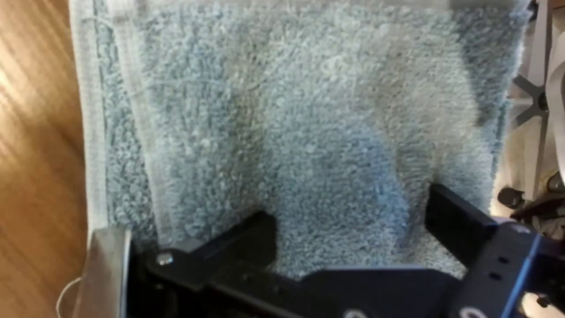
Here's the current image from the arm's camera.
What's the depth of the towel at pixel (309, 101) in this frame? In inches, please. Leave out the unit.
5.1
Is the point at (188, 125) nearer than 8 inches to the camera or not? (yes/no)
Yes.
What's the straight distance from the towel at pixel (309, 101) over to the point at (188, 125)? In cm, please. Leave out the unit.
4.8
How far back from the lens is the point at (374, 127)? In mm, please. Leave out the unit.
137
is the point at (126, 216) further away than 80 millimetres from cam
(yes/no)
Yes.
